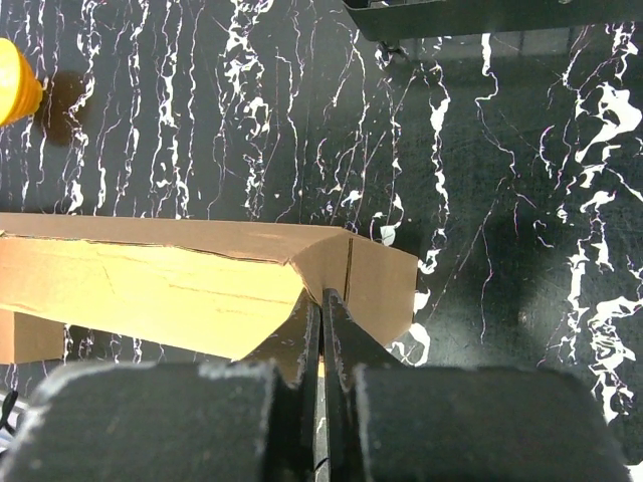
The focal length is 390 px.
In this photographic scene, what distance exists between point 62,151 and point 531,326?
620mm

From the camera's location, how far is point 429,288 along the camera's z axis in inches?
12.91

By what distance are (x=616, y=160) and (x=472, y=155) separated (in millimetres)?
98

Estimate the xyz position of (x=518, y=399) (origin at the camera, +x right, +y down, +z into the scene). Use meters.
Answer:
(0.016, 0.013, 0.032)

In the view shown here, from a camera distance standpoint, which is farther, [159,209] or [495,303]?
[159,209]

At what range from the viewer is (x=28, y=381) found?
560mm

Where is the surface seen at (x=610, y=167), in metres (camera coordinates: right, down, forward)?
(0.204, -0.056, 0.278)

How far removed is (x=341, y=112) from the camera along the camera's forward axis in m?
0.371

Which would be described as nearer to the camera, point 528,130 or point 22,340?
point 528,130

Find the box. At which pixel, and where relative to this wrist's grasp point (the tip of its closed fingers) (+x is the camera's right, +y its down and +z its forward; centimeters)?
(162, 285), offset (-8.4, 0.2, 5.7)

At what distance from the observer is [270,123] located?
40.4 centimetres

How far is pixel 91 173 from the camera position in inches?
20.56

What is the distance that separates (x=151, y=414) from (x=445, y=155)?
0.330m

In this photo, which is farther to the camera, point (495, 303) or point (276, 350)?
point (495, 303)

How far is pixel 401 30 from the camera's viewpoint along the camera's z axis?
1.020 ft

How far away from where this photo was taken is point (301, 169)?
1.266 feet

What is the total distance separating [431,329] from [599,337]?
0.117 metres

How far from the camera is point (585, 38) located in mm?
289
